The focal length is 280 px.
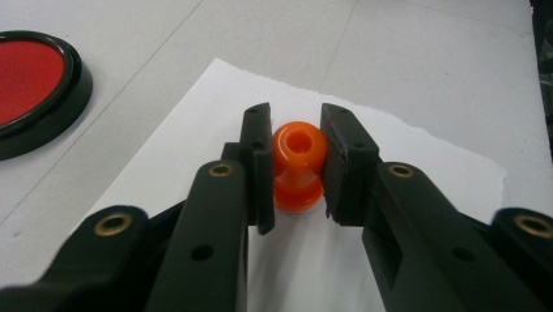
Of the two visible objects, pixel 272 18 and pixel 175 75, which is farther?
pixel 272 18

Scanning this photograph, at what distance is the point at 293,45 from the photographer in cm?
16.1

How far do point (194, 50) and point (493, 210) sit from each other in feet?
0.53

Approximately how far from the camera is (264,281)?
0.320 feet

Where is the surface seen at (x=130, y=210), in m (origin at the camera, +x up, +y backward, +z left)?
(-0.012, -0.061, 0.032)

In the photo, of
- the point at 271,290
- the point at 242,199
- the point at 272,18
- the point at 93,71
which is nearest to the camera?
the point at 242,199

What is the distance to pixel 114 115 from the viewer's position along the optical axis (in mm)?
132

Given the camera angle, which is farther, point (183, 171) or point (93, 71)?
point (93, 71)

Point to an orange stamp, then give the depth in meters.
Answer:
(298, 167), 0.093 meters

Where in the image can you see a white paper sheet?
(417, 162)

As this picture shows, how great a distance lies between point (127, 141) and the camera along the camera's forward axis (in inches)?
4.91

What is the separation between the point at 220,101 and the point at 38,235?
8.9cm

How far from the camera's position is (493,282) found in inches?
1.77

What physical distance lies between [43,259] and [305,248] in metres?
0.09

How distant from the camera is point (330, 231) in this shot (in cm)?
10.7

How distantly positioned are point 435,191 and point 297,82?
96mm

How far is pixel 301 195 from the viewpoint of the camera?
101mm

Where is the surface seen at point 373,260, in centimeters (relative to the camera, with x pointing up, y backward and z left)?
(-2.9, -7.9, -2.7)

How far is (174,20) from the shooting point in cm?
16.9
